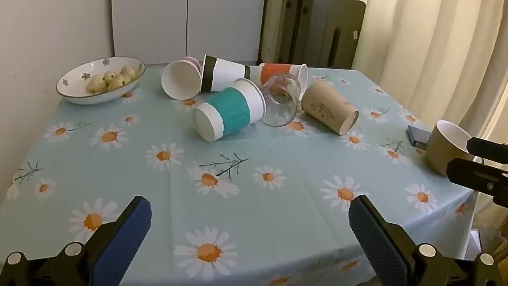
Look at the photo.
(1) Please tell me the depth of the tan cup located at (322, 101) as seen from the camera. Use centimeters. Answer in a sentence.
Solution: Relative to the camera, the tan cup located at (322, 101) sits at a depth of 39.8cm.
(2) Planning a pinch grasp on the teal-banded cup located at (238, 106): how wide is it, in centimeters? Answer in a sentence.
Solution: The real width of the teal-banded cup located at (238, 106) is roughly 6.1cm.
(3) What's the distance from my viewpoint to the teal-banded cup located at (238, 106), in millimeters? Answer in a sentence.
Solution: Looking through the camera, the teal-banded cup located at (238, 106) is about 344mm away.
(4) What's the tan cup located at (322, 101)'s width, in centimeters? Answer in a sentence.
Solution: The width of the tan cup located at (322, 101) is 5.7cm.
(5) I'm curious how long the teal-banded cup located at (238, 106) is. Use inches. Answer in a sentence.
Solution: The estimated length of the teal-banded cup located at (238, 106) is 4.2in.
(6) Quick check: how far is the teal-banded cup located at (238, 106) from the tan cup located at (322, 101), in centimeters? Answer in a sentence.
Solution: From the teal-banded cup located at (238, 106) to the tan cup located at (322, 101) it is 14.8cm.
